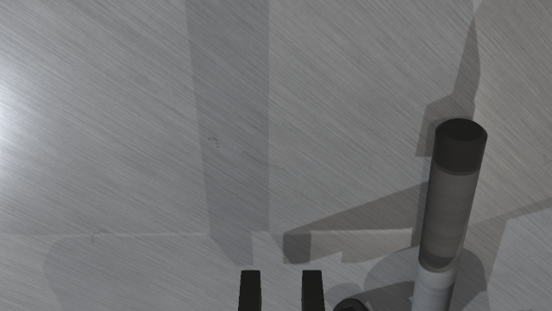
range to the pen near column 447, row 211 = 4.1 in
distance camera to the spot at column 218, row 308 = 5.7 in
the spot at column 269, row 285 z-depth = 5.4 in
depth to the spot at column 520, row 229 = 4.9 in
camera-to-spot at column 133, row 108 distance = 3.9 in
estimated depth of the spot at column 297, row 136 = 4.1 in
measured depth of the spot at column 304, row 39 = 3.5 in
